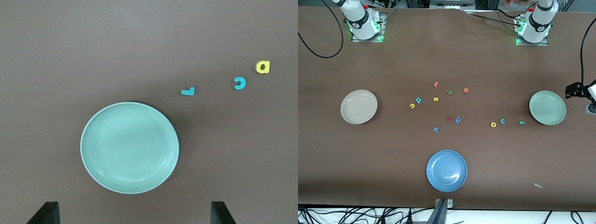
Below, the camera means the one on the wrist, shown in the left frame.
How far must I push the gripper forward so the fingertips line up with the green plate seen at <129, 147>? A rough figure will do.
37 centimeters.
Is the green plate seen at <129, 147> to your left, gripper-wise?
yep
